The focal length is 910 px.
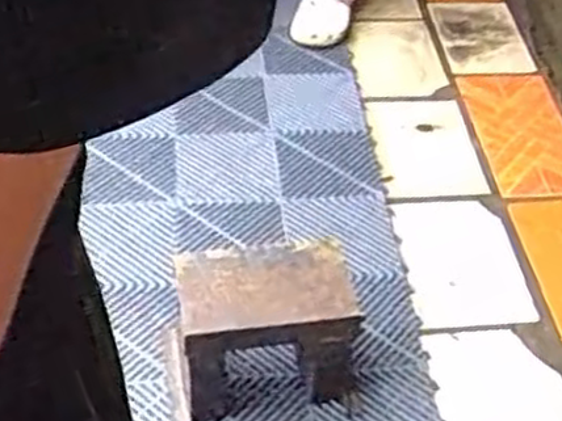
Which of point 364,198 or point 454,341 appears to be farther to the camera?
point 364,198

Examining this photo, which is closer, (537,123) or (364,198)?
(364,198)

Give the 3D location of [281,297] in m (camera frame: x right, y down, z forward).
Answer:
(0.001, 0.125, 1.319)

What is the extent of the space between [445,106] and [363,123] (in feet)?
0.784

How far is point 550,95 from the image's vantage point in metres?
2.053

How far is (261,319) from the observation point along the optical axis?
1.300 meters

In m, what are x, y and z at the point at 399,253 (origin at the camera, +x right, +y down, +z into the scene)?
(0.222, 0.081, 1.693)

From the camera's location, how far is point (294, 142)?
73.06 inches

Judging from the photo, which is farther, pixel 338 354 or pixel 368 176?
pixel 368 176

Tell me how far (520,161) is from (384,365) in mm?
645

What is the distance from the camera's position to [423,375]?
1473 millimetres

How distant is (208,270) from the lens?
4.265 feet

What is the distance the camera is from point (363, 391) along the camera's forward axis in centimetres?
143.2

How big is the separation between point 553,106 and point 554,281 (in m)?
0.565

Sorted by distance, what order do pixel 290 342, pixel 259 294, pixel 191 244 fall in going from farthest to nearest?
pixel 191 244 → pixel 290 342 → pixel 259 294

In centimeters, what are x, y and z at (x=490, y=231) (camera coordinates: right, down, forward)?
(40.2, 4.0, 173.5)

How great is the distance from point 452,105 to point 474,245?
473 mm

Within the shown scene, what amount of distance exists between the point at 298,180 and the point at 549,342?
1.874ft

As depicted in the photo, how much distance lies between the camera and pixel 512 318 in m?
1.581

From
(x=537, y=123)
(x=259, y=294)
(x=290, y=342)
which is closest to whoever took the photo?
(x=259, y=294)

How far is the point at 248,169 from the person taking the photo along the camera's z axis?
1813 millimetres

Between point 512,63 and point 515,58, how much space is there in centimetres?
1.7

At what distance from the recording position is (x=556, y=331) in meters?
1.541
